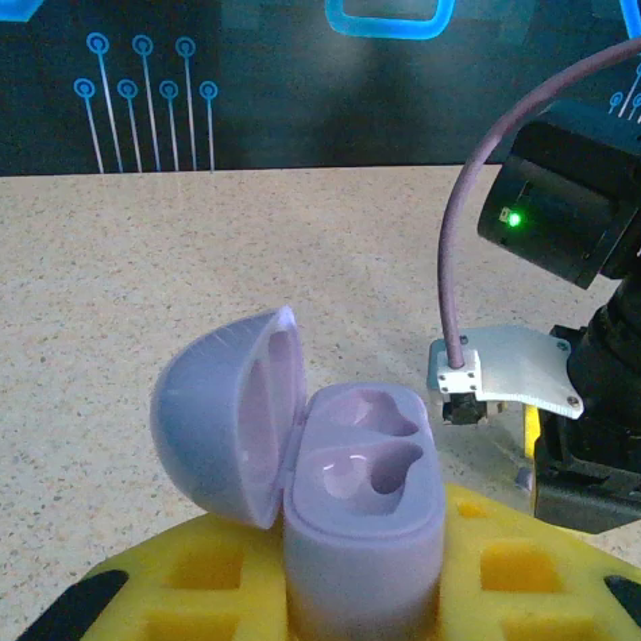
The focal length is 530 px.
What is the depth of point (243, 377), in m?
0.062
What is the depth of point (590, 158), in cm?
21.5
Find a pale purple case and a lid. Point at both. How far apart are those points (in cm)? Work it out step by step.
Pale purple case: at (348, 458), depth ≈ 7.5 cm
Lid: at (228, 398), depth ≈ 5.8 cm
Offset across the image ≈ 1.7 cm
Depth offset = 7.5 - 5.8 = 1.7 cm
Straight-line distance = √(offset across the image² + depth offset²) = √(1.7² + 1.7²) = 2.4 cm
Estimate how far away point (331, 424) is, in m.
0.082
